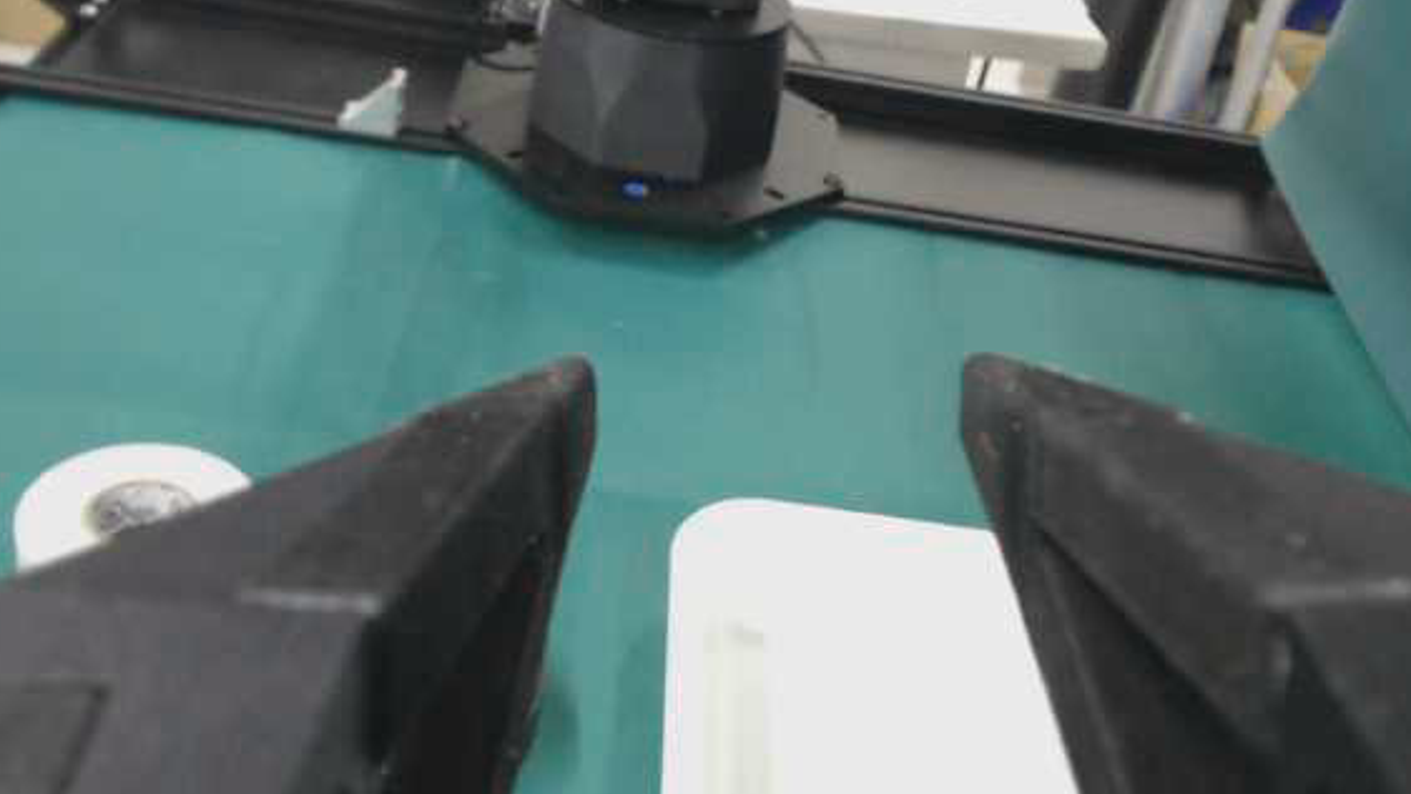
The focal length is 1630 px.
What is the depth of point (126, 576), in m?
0.090
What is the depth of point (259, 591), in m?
0.089
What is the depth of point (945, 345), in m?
0.766
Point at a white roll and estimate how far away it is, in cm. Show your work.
Location: (101, 493)
Opposite edges: (14, 527), (207, 455)
Apparent size = sqrt((207 - 14)^2 + (527 - 455)^2) = 206 px
Actual size ≈ 6.8 cm
Distance = focal length * actual size / apparent size = 1630 * 6.8 / 206 = 53.8 cm
